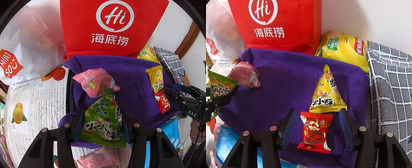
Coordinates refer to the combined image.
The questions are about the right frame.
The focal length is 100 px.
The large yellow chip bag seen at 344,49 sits 21.2 centimetres from the camera.
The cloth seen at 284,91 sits 20.1 centimetres from the camera.
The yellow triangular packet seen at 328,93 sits 15.3 centimetres from the camera.
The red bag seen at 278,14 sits 14.6 centimetres from the camera.
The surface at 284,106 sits 18.3 centimetres from the camera.
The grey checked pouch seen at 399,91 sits 15.7 centimetres from the camera.
